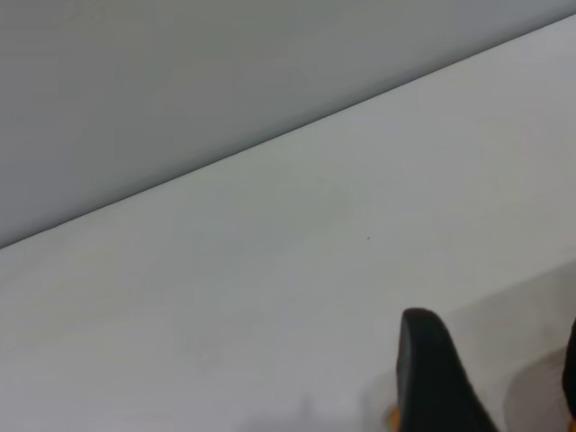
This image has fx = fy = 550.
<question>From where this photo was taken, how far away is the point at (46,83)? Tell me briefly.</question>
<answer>Roughly 365 mm.</answer>
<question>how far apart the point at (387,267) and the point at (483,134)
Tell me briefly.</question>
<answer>approx 152 mm</answer>
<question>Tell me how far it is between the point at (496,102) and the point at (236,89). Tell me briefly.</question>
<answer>The distance is about 234 mm.</answer>
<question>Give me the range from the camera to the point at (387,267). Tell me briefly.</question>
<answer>Close to 438 mm.</answer>
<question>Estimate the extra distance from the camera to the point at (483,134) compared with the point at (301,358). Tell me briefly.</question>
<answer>That's about 71 mm.</answer>
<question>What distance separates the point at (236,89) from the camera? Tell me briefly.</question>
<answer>Approximately 442 mm.</answer>
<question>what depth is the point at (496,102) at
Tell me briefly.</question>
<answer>497 mm, roughly.</answer>
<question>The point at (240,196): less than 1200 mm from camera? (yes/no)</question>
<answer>yes</answer>
